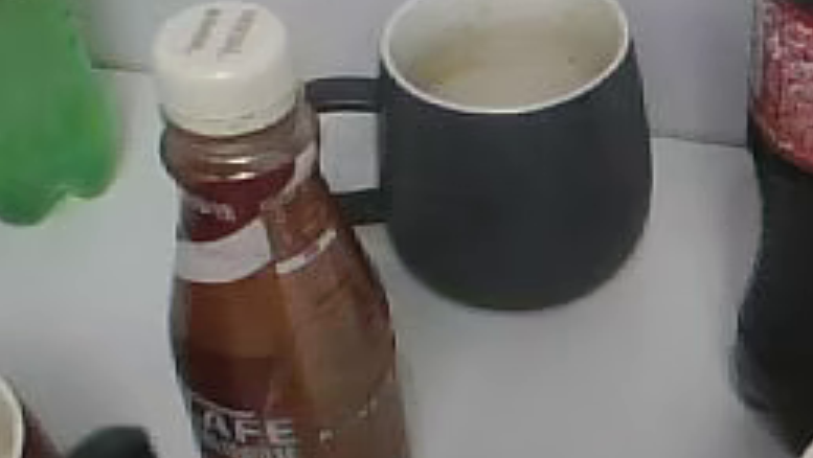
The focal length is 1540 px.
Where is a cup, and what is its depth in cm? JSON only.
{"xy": [472, 123], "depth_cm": 43.9}
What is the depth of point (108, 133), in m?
0.540
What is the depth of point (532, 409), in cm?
46.0
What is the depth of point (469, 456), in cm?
44.8
